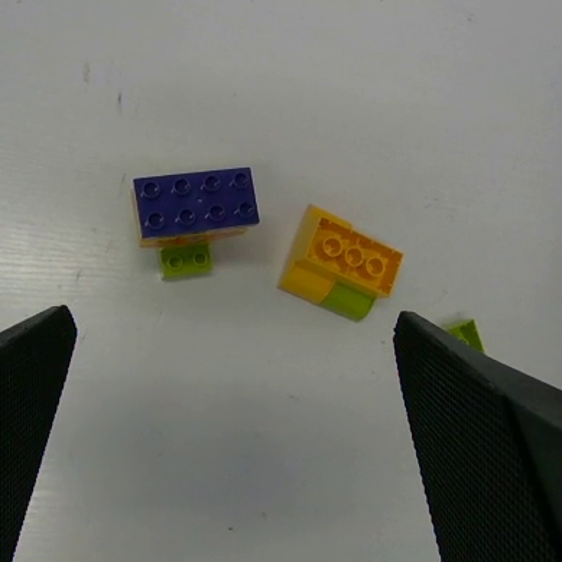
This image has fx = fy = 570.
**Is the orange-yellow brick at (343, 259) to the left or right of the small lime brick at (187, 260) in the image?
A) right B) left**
A

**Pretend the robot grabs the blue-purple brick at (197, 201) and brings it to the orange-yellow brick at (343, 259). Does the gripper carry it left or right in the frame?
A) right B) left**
A

